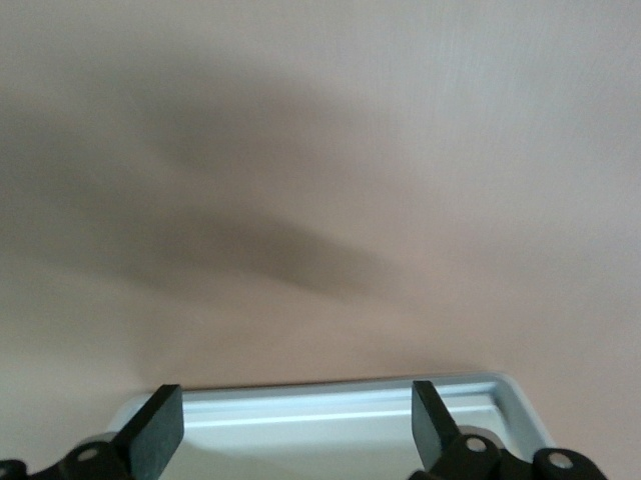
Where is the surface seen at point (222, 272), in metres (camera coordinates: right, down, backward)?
(-0.064, 0.018, -0.247)

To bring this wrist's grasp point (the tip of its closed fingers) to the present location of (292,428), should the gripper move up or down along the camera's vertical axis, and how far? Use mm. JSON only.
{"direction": "down", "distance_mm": 69}

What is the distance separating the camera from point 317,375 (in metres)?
0.280

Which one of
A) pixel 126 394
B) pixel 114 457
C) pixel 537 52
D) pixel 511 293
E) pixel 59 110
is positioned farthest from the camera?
pixel 126 394

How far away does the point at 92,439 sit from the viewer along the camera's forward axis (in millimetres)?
110

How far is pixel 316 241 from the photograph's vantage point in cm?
23.5

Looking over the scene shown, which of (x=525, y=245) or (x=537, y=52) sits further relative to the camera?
(x=525, y=245)

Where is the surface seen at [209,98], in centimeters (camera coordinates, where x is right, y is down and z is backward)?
(-6.0, -7.7, -20.3)

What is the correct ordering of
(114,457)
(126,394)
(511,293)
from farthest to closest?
1. (126,394)
2. (511,293)
3. (114,457)

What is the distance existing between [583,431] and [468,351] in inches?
4.85

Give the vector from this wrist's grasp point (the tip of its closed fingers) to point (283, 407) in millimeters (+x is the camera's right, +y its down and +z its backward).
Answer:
(-17, 50, -101)

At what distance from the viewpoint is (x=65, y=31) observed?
19.3cm

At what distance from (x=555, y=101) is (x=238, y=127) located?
16.5cm

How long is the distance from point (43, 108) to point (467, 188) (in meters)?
0.236

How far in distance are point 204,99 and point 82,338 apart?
0.194 m

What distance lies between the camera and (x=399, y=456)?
278 mm

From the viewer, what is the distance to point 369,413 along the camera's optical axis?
25.8cm

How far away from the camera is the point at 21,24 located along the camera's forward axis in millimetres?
192

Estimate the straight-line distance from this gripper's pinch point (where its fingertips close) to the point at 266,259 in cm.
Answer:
9.7

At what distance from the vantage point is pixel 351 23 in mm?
186

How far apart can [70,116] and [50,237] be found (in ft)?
0.264

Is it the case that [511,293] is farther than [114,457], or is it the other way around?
[511,293]

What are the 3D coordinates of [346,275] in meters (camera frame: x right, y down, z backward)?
(0.014, 0.020, -0.244)

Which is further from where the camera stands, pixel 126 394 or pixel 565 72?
pixel 126 394

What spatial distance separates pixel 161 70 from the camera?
19.8cm

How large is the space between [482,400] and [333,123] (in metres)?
0.200

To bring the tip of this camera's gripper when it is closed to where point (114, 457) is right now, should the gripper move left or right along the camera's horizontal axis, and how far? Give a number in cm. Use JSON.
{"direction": "left", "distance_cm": 4.5}
